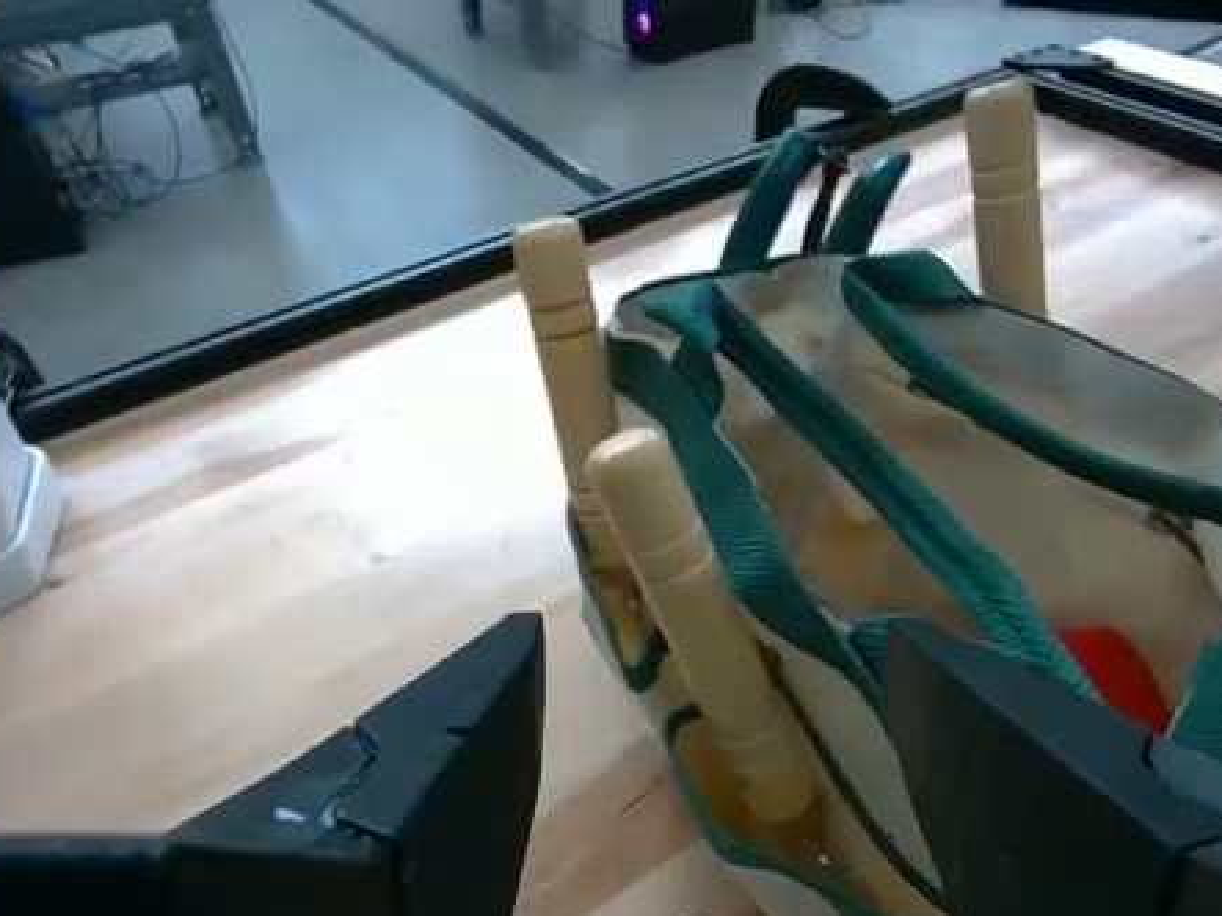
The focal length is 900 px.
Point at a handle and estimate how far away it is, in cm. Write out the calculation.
Pixel: (633, 467)
Edge pixels: (669, 646), (744, 612)
Apparent size = sqrt((744 - 669)**2 + (646 - 612)**2) = 82 px
Actual size ~ 1.7 cm
Distance = focal length * actual size / apparent size = 900 * 1.7 / 82 = 18.7 cm
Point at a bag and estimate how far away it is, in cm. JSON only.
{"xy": [950, 467], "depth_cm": 21.9}
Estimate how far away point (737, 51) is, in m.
3.521
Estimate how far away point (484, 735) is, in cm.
7.5
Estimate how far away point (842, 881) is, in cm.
20.0
